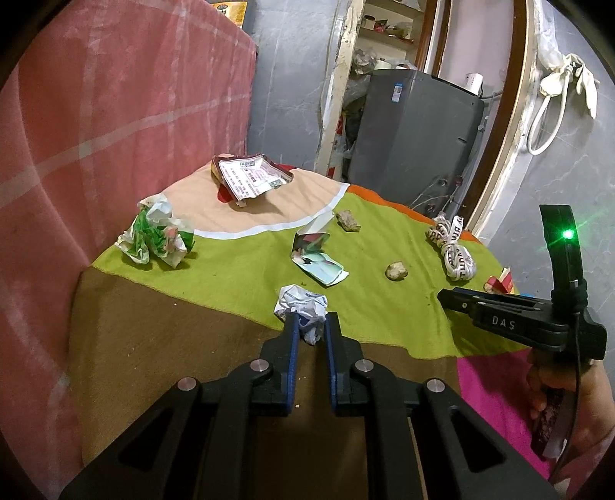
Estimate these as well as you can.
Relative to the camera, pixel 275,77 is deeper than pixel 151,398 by 0.394 m.
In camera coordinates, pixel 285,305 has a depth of 0.132 m.
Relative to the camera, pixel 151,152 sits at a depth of 0.148 m.
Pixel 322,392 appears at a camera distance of 0.106 m.
